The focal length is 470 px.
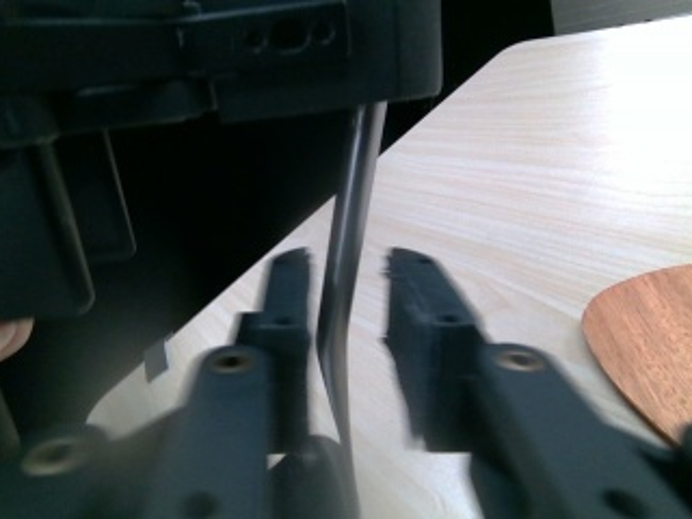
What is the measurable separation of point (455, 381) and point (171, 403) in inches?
11.98

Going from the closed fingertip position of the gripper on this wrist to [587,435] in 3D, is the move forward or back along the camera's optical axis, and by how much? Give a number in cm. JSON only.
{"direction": "back", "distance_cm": 5.4}

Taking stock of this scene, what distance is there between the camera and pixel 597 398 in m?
0.21

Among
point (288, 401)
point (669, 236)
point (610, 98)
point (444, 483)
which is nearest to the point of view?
point (288, 401)

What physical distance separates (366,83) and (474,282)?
23.3 cm

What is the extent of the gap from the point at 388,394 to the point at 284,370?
190mm

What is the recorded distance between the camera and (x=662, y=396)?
0.19 meters

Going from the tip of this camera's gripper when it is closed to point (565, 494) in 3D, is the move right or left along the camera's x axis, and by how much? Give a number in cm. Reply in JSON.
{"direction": "right", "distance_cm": 2.3}

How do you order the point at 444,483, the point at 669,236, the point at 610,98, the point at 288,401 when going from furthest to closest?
1. the point at 610,98
2. the point at 669,236
3. the point at 444,483
4. the point at 288,401

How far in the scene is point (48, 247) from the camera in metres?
0.10

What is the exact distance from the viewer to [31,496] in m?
0.05

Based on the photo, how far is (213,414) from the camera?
0.06m

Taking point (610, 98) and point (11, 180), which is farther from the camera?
point (610, 98)

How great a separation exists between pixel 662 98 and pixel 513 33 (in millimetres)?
1026

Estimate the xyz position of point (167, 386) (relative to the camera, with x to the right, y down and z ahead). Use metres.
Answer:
(-0.138, 0.098, 0.351)

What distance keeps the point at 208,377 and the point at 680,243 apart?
0.27m

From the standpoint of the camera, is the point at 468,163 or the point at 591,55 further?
the point at 591,55

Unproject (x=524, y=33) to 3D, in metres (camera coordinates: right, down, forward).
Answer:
(0.452, -0.576, 1.231)

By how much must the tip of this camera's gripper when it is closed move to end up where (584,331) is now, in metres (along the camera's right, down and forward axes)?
(0.111, 0.025, 0.114)

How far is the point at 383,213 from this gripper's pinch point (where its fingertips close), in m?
0.29

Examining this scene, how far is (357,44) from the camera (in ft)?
0.24

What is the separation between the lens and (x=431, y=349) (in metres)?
0.08

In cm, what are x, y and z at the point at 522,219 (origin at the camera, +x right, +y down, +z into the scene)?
(11.5, -2.6, 31.7)

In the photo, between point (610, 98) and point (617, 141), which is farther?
point (610, 98)

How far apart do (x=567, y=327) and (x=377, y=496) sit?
123 millimetres

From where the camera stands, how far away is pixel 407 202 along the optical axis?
1.296 ft

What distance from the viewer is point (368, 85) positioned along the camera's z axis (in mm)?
76
